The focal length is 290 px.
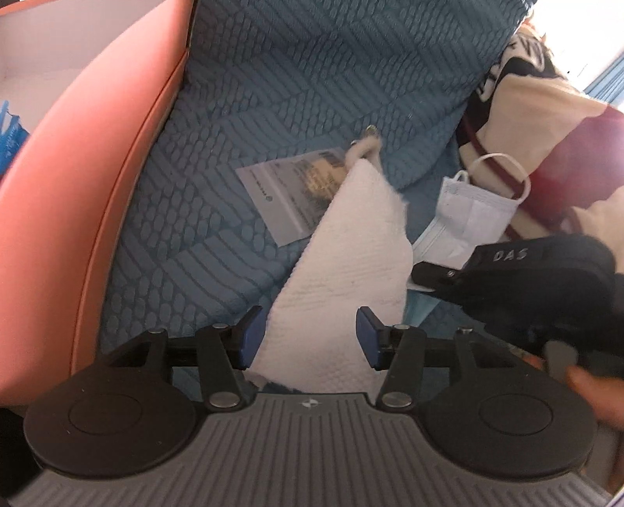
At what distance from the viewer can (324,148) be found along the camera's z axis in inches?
10.83

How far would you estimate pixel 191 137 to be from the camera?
0.230 meters

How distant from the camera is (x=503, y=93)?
0.268m

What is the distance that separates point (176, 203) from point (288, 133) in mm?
129

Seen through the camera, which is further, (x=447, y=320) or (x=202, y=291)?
(x=447, y=320)

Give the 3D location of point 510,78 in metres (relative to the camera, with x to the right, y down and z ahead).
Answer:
(0.242, -0.208, 0.251)

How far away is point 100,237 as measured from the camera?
138mm

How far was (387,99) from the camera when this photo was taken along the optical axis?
0.970 feet

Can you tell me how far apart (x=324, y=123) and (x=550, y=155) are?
0.254m

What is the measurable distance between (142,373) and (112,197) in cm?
13.4

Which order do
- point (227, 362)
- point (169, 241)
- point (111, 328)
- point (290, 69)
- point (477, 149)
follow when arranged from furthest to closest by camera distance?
point (477, 149) > point (290, 69) > point (169, 241) > point (111, 328) > point (227, 362)

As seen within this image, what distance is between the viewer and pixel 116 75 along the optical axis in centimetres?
11.0

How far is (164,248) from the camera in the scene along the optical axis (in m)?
0.185

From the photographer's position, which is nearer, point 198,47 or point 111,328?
point 111,328

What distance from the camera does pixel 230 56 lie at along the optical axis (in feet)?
0.820

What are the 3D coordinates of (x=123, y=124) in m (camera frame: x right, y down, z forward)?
(-0.119, -0.078, 0.144)

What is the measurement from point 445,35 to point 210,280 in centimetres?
34.7

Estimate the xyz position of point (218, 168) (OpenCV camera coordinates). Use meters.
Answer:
(-0.077, -0.066, 0.226)

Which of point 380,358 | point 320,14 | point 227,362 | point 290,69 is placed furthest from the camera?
point 290,69

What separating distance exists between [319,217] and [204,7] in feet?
0.800

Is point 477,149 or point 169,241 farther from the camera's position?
point 477,149

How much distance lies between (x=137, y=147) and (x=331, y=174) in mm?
168

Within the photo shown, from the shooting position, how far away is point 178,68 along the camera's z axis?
22.7 centimetres
